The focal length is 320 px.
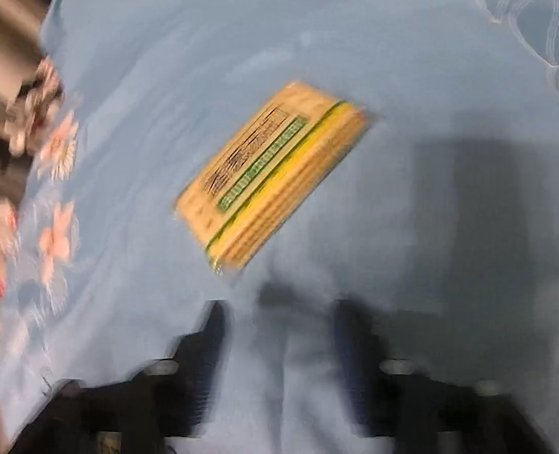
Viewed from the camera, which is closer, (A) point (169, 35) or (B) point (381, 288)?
(B) point (381, 288)

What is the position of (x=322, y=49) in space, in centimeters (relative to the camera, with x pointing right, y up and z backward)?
(3.0, 12.5, -19.4)

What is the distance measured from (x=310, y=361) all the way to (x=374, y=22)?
219mm

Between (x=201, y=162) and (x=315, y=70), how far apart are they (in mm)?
97

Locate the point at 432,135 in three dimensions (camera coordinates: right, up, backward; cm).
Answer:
(7.4, 4.4, -13.6)

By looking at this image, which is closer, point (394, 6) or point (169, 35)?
point (394, 6)

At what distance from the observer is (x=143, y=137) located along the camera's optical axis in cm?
25.0

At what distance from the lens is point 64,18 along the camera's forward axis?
38.8 centimetres

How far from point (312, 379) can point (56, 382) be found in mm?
227

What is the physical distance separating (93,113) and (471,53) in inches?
15.53

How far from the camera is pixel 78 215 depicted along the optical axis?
0.855 ft

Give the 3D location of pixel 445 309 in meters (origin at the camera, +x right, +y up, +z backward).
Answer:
(0.063, -0.032, -0.106)

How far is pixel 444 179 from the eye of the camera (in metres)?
0.125

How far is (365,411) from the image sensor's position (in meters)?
0.072

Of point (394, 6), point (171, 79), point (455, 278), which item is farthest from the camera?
point (171, 79)

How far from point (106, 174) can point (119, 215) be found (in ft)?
0.204

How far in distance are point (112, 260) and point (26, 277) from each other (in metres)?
0.193

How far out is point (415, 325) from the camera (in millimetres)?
109

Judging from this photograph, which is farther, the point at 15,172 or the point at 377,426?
the point at 15,172

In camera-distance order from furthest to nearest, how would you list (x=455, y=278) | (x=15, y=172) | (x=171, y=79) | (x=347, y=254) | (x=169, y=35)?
(x=15, y=172)
(x=169, y=35)
(x=171, y=79)
(x=347, y=254)
(x=455, y=278)

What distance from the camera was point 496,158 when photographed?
0.380ft

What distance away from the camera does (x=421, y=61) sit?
0.504 ft

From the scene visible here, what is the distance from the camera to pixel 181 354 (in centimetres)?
8.9
